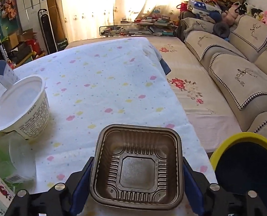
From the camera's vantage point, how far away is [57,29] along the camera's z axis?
1.984m

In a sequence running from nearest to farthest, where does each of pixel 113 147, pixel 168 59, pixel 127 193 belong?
1. pixel 127 193
2. pixel 113 147
3. pixel 168 59

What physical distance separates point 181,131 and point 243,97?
86.5 cm

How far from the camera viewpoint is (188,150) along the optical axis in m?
0.132

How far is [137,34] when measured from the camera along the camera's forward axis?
6.768 feet

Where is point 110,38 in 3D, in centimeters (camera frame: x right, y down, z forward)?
(-35.8, -110.3, 199.9)

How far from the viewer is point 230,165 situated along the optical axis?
0.226m

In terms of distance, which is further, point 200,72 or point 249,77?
point 200,72

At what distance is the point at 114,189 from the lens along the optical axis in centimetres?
9.6

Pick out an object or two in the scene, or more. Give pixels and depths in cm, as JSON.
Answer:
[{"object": "white tub", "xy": [22, 107], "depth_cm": 15.5}, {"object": "brown plastic tray", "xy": [137, 166], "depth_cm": 11.1}, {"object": "sofa", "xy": [250, 71], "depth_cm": 76.5}, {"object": "tablecloth", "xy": [101, 82], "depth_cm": 21.1}, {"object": "yellow-rimmed bin", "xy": [252, 175], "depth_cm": 20.9}]

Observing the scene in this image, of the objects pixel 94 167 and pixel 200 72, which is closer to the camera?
pixel 94 167

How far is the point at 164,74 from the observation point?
0.796ft

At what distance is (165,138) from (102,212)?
0.087 meters

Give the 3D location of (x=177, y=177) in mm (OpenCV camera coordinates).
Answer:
(33, 51, 91)

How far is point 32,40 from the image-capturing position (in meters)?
1.550

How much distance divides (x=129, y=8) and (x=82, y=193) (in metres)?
2.771

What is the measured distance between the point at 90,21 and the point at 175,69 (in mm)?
1934

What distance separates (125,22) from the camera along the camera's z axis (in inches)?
83.71
